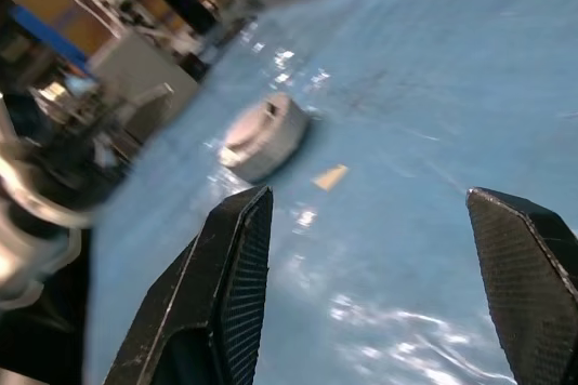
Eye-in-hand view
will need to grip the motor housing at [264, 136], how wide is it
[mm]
87

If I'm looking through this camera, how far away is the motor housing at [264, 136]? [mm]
387

